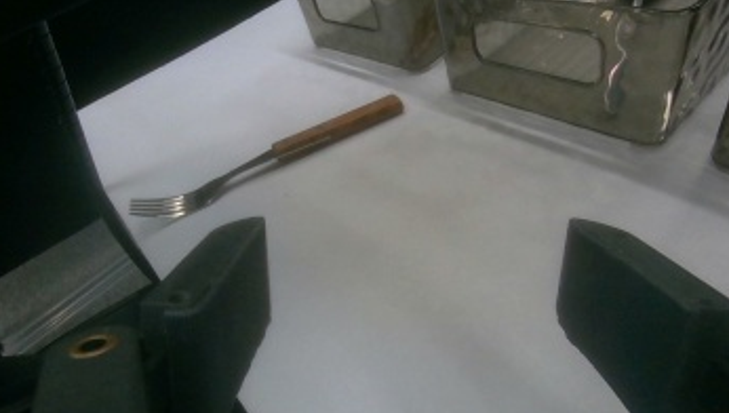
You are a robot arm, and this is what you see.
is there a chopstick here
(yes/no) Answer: No
Report the depth value at the point at 704,79. Answer in mm. Answer in a sentence. Answer: It's 242 mm away.
Locate a fork and estimate the distance from the camera (mm). Write 'absent' for anything that's not in the picture. Answer: 264,159, 327 mm
